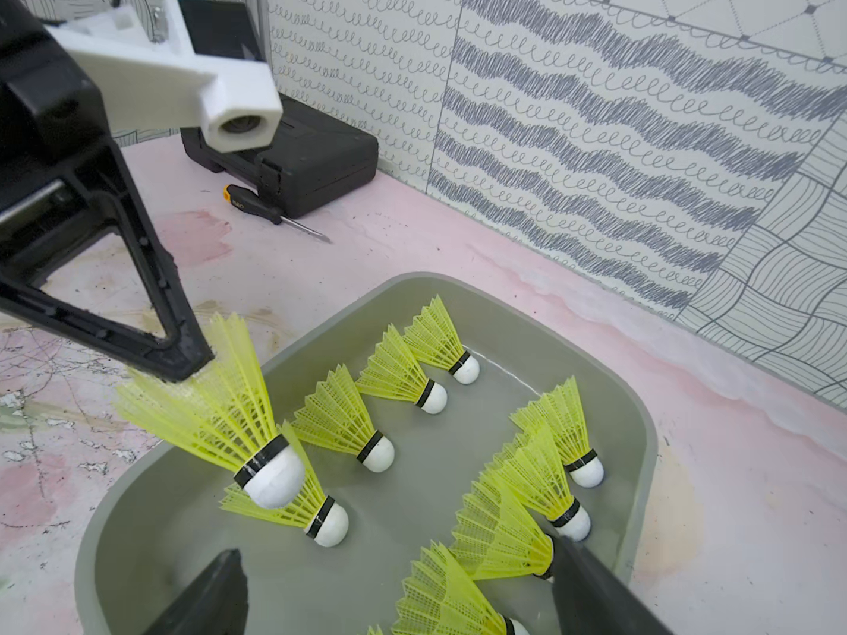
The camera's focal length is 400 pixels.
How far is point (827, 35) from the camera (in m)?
0.350
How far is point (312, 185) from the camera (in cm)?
52.8
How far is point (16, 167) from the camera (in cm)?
12.1
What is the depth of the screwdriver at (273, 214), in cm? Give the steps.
True span: about 13.0 cm
Edges: (224, 188), (313, 236)
Apparent span = sqrt((313 - 224)^2 + (236 - 188)^2) = 101 px
Distance = focal length * true span / apparent span = 400 * 13.0 / 101 = 51.5 cm
